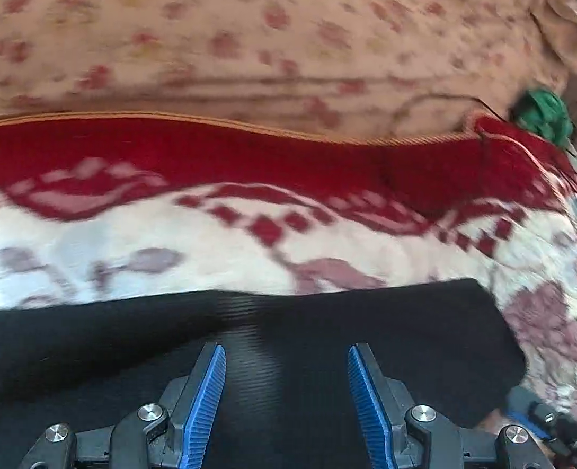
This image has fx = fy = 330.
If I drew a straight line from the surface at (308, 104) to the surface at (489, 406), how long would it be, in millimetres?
318
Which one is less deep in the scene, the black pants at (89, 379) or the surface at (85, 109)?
black pants at (89, 379)
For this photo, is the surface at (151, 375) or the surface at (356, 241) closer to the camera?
surface at (151, 375)
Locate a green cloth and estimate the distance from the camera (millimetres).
(545, 114), 447mm
